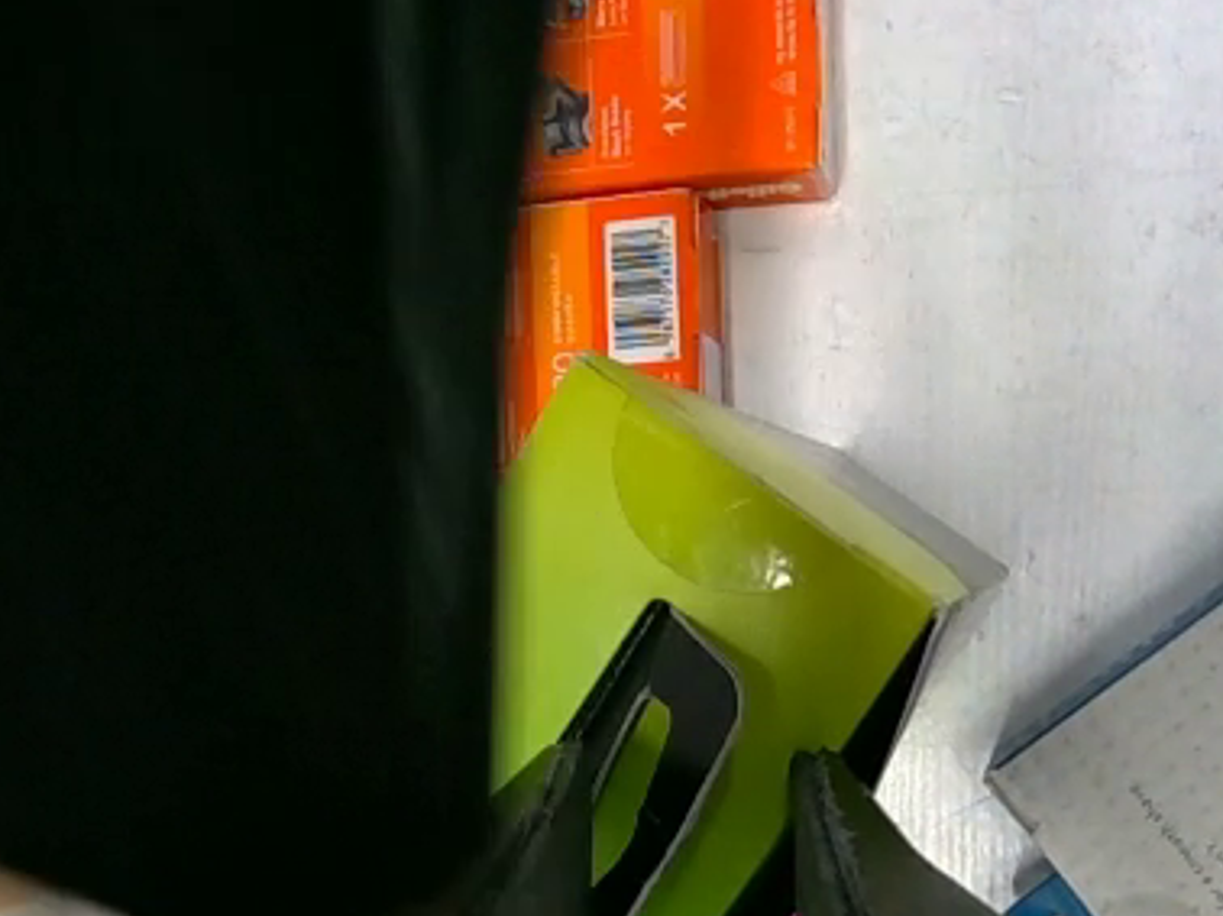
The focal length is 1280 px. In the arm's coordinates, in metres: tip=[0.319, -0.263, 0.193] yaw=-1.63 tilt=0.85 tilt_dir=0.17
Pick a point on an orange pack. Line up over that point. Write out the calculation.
Orange pack: pixel (681, 66)
Going straight down, the gripper lands at: (701, 777)
Offset right in the picture ≈ -0.055 m
Offset up in the picture ≈ 0.144 m
Picture right, in the arm's axes = (cos(yaw), sin(yaw)) = (cos(-1.63), sin(-1.63)) = (-0.059, -0.998)
Picture up, in the arm's axes = (-sin(yaw), cos(yaw)) = (0.998, -0.059)
Move = offset right × picture right + offset up × picture up = -0.055 × (-0.059, -0.998) + 0.144 × (0.998, -0.059) = (0.147, 0.046) m
New position = tip + move = (0.319, -0.263) + (0.147, 0.046) = (0.466, -0.217) m
Distance to move = √(0.147² + 0.046²) = 0.154 m
Lined up to begin with (within 0.02 m)? 0.154 ≥ 0.02, so no
